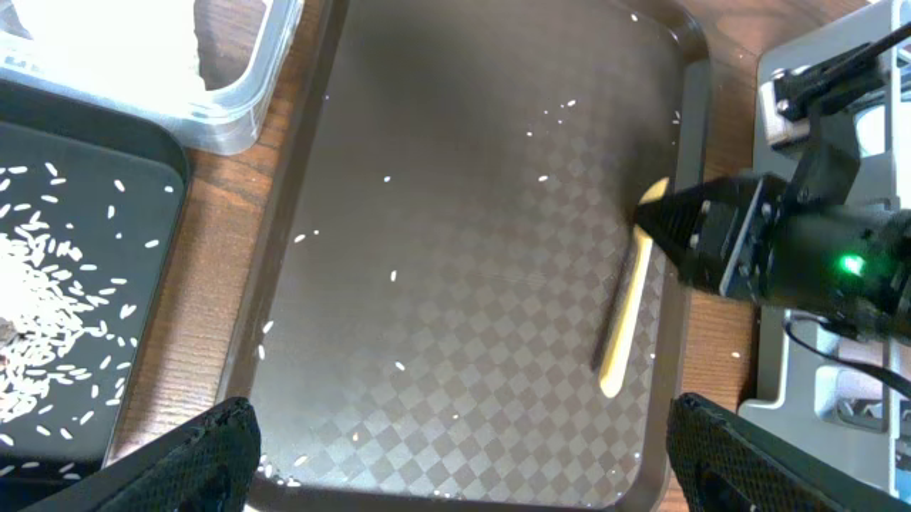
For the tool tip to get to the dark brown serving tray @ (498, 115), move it 28 millimeters right, 19 millimeters up and 263 millimeters forward.
